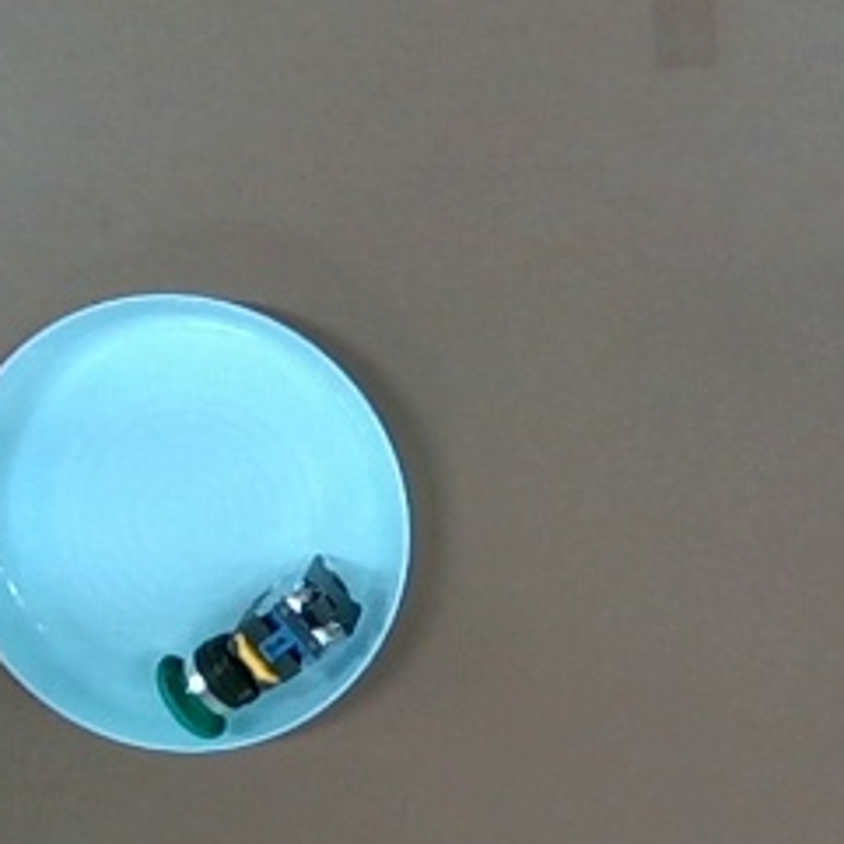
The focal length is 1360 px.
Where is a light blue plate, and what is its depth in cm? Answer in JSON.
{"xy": [166, 453], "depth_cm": 54.5}
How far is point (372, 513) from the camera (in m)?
0.54
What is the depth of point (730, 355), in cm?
53.1
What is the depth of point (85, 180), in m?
0.53
